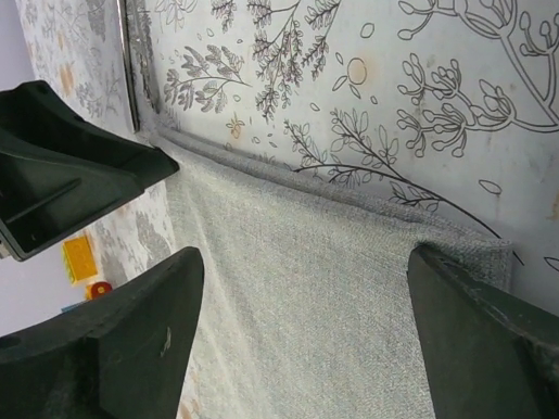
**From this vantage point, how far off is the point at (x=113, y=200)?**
27.1 centimetres

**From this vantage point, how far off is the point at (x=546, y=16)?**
9.8 centimetres

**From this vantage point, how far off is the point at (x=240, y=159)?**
23.7 centimetres

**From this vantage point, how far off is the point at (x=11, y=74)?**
78.4 centimetres

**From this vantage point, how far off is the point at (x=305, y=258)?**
20.9 centimetres

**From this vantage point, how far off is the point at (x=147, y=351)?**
10.1 centimetres

